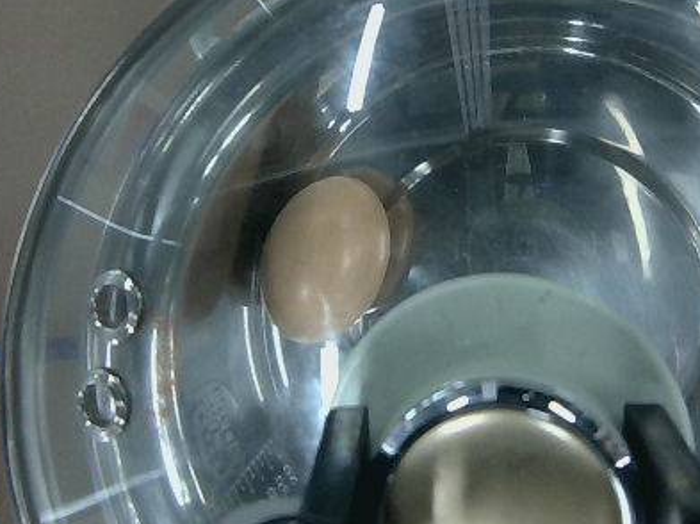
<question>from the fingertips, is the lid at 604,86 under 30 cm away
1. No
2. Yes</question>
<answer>2.</answer>
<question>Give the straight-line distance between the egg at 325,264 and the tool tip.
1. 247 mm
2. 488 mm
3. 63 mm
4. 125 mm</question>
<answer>4.</answer>
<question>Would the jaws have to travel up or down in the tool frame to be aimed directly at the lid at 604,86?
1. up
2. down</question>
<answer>1.</answer>
